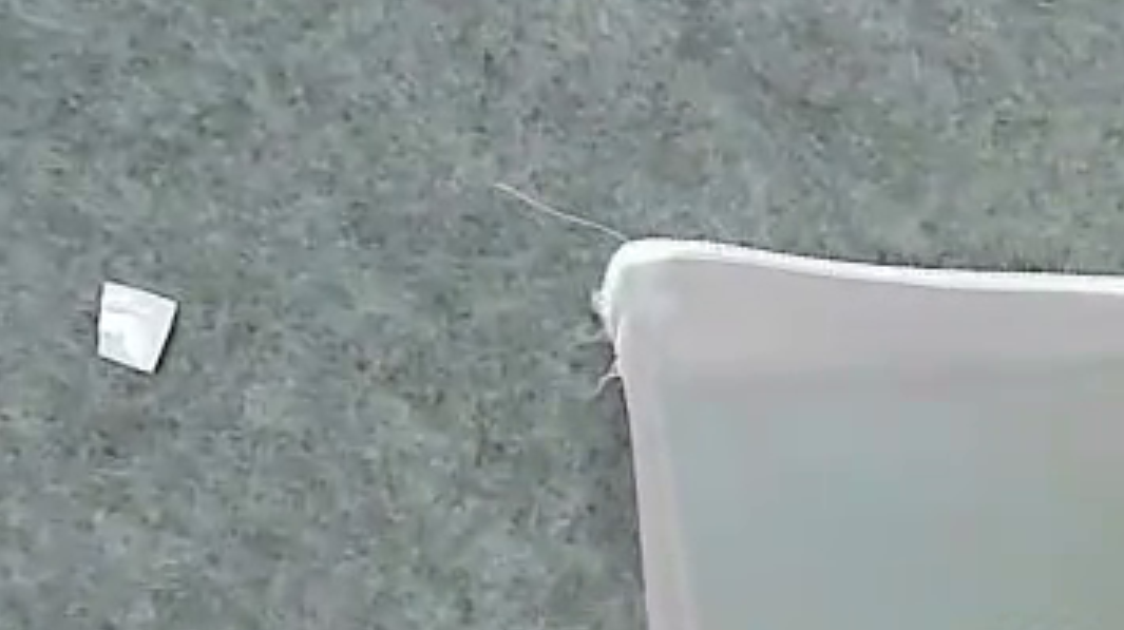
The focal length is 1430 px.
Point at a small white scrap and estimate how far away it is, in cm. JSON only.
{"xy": [137, 321], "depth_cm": 26.6}
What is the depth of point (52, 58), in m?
0.27
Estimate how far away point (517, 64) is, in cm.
28.3
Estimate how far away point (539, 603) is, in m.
0.28
